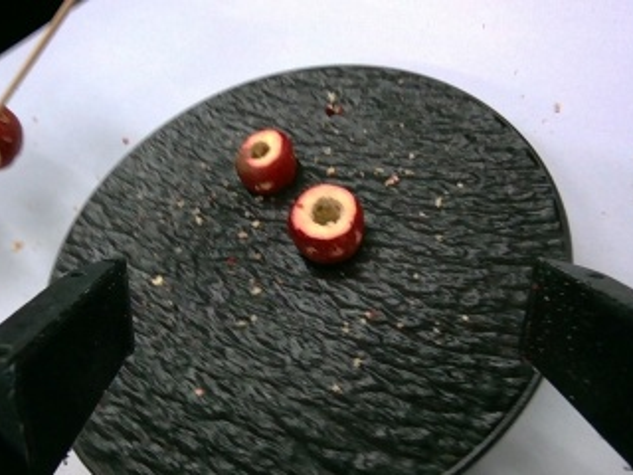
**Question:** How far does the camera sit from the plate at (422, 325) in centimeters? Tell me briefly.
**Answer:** Estimated at 14.9 centimetres.

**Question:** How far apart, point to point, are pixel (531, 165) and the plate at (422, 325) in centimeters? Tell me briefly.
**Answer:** I'd say 7.3 centimetres.

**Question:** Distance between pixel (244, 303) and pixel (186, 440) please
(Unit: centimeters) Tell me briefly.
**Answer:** approx 5.4 centimetres

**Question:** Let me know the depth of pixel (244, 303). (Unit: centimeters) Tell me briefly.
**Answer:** 17.3 centimetres or so.

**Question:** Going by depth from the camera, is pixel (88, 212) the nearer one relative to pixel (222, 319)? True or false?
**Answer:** false

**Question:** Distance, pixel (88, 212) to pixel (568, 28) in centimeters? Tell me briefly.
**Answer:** Roughly 26.7 centimetres in a straight line.

